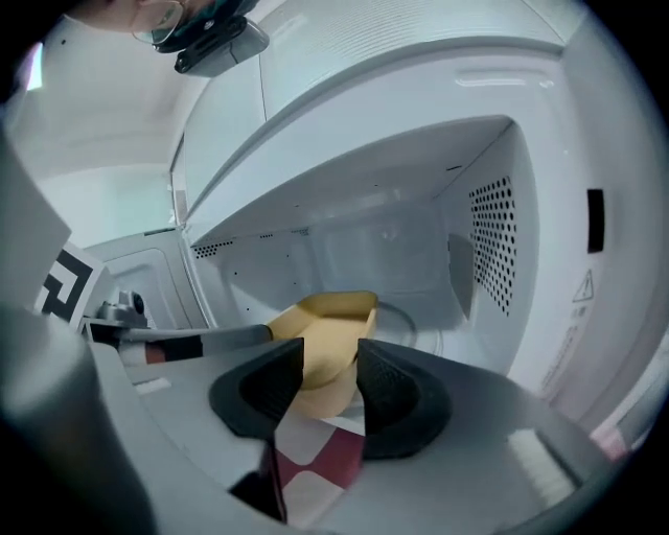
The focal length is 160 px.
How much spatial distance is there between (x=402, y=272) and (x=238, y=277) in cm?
29.5

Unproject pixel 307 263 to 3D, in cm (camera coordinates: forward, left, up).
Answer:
(37.1, 6.3, 0.1)

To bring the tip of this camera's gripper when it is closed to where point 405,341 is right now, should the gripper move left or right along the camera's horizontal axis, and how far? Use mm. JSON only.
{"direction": "right", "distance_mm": 103}

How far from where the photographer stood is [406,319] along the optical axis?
23.0 centimetres

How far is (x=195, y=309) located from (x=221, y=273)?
0.06 meters

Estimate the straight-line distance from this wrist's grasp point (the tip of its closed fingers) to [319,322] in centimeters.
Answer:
8.2

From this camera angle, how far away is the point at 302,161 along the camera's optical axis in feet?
0.21

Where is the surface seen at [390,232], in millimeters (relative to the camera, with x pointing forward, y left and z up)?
(289, -107, 61)

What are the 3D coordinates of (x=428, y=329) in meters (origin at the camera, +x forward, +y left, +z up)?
(0.198, -0.135, -0.094)

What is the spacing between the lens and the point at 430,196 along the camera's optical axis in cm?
23.2

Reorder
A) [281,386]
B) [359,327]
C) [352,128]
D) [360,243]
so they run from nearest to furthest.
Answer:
[352,128]
[281,386]
[359,327]
[360,243]

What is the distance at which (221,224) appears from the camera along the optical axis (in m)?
0.12

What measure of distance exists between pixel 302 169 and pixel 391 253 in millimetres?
268

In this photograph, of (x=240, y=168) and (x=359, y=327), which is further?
(x=359, y=327)

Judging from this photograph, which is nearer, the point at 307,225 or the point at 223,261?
the point at 223,261

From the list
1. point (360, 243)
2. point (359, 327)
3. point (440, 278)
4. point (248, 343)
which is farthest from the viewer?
point (360, 243)

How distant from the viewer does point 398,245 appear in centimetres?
28.9

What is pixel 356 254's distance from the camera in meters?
0.34

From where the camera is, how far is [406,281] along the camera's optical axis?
297 millimetres

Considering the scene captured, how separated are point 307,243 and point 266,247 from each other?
11.3 cm

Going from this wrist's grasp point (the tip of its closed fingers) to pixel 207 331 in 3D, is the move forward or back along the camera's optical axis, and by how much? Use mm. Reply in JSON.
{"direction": "back", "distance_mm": 26}

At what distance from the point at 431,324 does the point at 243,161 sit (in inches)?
11.11

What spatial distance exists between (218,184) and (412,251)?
0.985 ft

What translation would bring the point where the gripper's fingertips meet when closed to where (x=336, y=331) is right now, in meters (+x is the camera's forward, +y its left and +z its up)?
(0.059, -0.009, -0.021)

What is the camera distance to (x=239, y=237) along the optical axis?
22.5cm

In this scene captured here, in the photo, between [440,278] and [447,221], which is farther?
[440,278]

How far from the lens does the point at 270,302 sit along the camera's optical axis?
0.934ft
